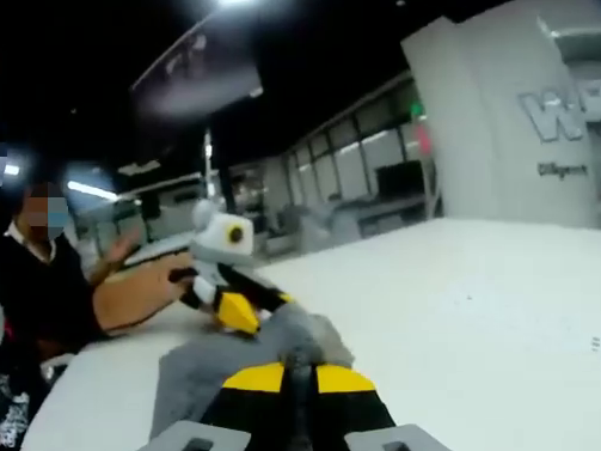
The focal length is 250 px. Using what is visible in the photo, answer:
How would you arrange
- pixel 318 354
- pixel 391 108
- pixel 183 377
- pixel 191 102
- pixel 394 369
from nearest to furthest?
pixel 318 354 < pixel 183 377 < pixel 394 369 < pixel 191 102 < pixel 391 108

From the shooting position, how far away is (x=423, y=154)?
2.38m

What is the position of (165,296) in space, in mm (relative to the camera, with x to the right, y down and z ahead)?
(-210, 107, 343)

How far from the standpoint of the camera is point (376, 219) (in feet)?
7.38

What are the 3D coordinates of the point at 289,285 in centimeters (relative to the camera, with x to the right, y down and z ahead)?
(-2.2, 12.3, 51.3)

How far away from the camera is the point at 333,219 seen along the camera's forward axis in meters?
2.39

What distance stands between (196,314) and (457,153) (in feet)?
8.52

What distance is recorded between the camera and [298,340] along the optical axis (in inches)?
4.37

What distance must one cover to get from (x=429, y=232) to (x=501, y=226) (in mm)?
251

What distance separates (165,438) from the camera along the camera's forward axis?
0.139 ft

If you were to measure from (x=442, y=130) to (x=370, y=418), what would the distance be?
2.77m

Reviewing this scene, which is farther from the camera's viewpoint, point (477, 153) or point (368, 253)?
point (477, 153)

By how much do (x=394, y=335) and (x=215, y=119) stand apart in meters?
0.64

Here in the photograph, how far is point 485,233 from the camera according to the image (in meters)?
0.58

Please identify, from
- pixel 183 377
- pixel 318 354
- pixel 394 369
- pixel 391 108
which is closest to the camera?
pixel 318 354

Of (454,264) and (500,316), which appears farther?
(454,264)

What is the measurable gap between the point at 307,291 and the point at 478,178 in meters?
2.36

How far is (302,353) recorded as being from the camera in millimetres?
106

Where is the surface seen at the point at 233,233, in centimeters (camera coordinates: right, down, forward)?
(-8.7, 1.0, 32.3)

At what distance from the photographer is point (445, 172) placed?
2.27 metres

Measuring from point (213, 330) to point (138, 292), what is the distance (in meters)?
0.15

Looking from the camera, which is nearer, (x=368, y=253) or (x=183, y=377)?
(x=183, y=377)

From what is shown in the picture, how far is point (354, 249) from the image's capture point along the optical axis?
72.0 cm
